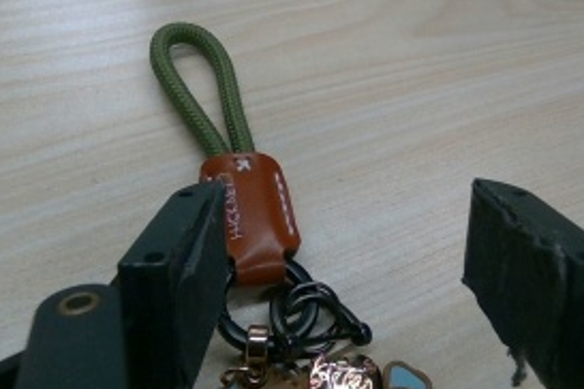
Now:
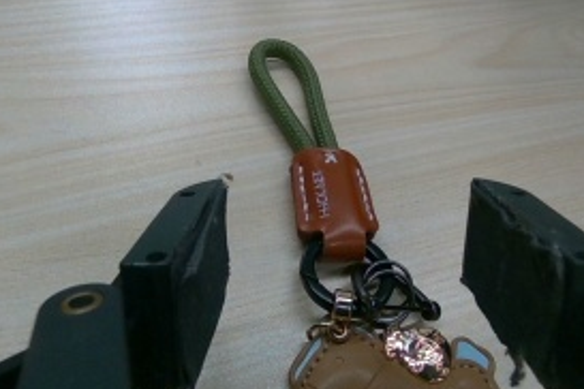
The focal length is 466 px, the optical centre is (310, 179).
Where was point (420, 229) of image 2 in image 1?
[351, 235]
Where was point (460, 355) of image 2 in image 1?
[394, 384]
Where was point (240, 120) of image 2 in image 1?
[144, 123]
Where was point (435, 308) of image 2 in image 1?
[365, 332]
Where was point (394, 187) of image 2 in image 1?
[322, 186]
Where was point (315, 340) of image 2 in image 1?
[230, 386]
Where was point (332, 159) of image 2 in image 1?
[245, 165]
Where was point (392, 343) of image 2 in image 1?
[317, 378]
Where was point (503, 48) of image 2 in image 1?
[442, 11]
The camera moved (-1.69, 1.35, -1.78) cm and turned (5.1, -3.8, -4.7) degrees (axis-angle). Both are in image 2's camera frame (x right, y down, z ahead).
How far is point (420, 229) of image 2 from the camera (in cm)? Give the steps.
Same point in image 1: (351, 235)
Lens distortion: small
Corrected for the turn = (351, 235) rotated by (-5.1, 3.8, 4.7) degrees = (377, 283)
Parallax in y = 283 - 229 = 54 px
Pixels from centre = 283 - 179 = 104 px
Depth = (focal length * move down - pixels from centre * move ahead) / parallax = (466 * 1.35 - 104 * (-1.78)) / 54 = (629.1 - (-185.12)) / 54 = 814.22 / 54 = 15.1 cm
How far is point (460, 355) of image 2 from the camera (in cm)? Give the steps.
Same point in image 1: (394, 384)
Lens distortion: small
Corrected for the turn = (394, 384) rotated by (-5.1, 3.8, 4.7) degrees = (411, 447)
Parallax in y = 447 - 355 = 92 px
Pixels from centre = 447 - 179 = 268 px
Depth = (focal length * move down - pixels from centre * move ahead) / parallax = (466 * 1.35 - 268 * (-1.78)) / 92 = (629.1 - (-477.04)) / 92 = 1106.14 / 92 = 12.0 cm
